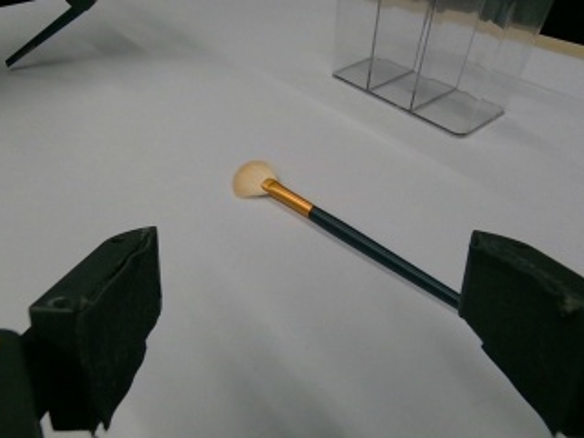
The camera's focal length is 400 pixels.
- the point at x=170, y=103 range from camera: 31.0 cm
- camera-to-point at x=152, y=265 distance: 8.5 cm
- depth of the point at x=205, y=389: 15.1 cm
- estimated depth of the point at x=409, y=353: 16.1 cm
- the point at x=93, y=393 camera depth: 6.4 cm
- range to the point at x=163, y=333: 16.8 cm
- depth reading for the point at x=141, y=101: 31.2 cm
- 3D distance between the point at x=170, y=103 and the point at x=409, y=353: 25.3 cm
